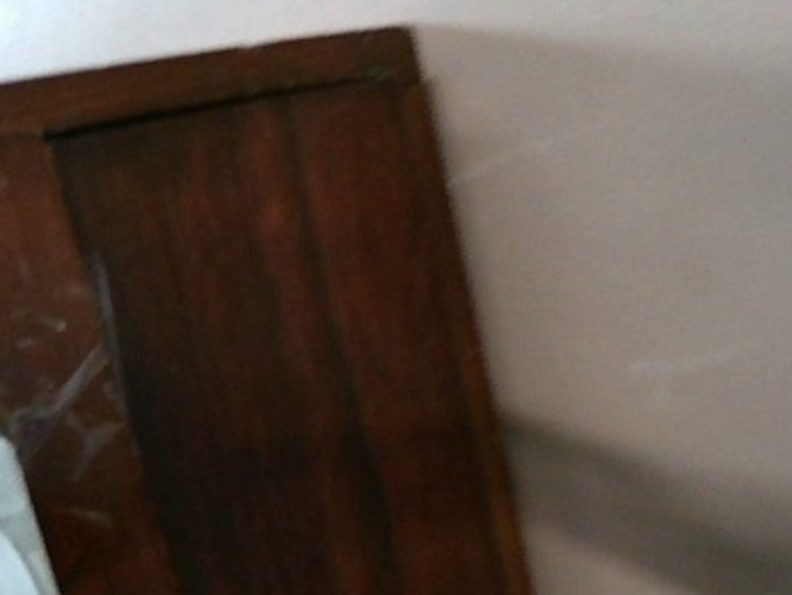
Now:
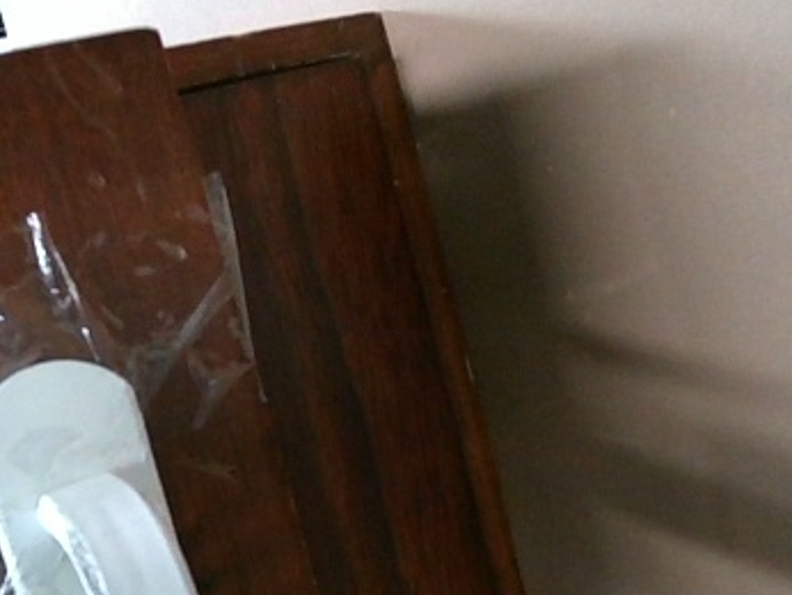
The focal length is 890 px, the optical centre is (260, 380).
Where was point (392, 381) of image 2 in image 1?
[416, 455]
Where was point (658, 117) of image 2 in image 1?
[778, 167]
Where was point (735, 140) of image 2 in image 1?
out of view
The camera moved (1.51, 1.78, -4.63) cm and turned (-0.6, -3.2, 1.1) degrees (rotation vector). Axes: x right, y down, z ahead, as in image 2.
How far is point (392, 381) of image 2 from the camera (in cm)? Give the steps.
In image 1: (416, 455)
Lens distortion: small
Corrected for the turn = (416, 455) rotated by (0.6, 3.2, -1.1) degrees = (469, 443)
Disparity in x = 469 - 392 = 77 px
Pixels from centre = 469 - 260 = 209 px
Depth = (focal length × move right - pixels from centre × move ahead) / disparity = (890 × 1.51 - 209 × (-4.63)) / 77 = (1343.9 - (-967.67)) / 77 = 2311.57 / 77 = 30.0 cm
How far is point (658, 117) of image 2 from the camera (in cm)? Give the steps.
In image 1: (778, 167)
Lens distortion: small
Corrected for the turn = (778, 167) rotated by (0.6, 3.2, -1.1) degrees = (844, 139)
Disparity in x = 844 - 658 = 186 px
Pixels from centre = 844 - 260 = 584 px
Depth = (focal length × move right - pixels from centre × move ahead) / disparity = (890 × 1.51 - 584 × (-4.63)) / 186 = (1343.9 - (-2703.92)) / 186 = 4047.82 / 186 = 21.8 cm
